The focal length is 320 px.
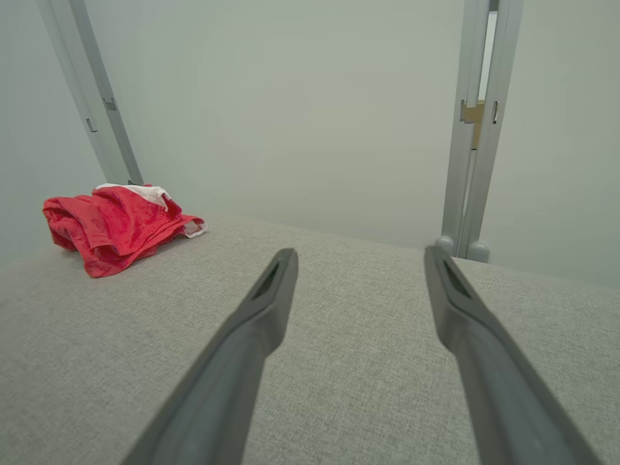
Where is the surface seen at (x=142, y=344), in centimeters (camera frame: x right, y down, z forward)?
(-13.4, 9.0, 27.1)

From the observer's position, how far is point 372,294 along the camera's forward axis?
29.4cm

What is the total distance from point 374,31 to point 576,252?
1.727 ft

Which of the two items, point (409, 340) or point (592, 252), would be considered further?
point (592, 252)

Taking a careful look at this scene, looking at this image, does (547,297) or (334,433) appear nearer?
(334,433)

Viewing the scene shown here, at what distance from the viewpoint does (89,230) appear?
366mm

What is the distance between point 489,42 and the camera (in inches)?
17.90

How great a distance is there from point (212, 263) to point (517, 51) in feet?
1.716

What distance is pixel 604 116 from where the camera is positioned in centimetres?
40.8

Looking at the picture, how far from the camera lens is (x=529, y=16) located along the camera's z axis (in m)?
0.410

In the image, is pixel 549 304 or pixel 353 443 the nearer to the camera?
pixel 353 443

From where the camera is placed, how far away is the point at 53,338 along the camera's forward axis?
0.292 metres

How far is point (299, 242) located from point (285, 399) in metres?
0.217

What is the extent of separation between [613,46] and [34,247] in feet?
4.120

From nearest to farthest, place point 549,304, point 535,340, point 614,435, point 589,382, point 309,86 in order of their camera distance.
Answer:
point 614,435, point 589,382, point 535,340, point 549,304, point 309,86

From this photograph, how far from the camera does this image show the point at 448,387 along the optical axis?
19.9 centimetres

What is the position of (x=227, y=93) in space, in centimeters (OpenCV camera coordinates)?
(-18.9, -32.5, 76.4)

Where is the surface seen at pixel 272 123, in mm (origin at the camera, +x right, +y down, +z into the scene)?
(-81, -247, 734)

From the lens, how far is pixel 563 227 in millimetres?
500

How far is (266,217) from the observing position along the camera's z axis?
2.896 ft

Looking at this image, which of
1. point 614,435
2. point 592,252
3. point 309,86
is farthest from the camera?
point 309,86

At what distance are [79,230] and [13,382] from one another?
0.167m

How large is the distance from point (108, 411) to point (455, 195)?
0.578 m
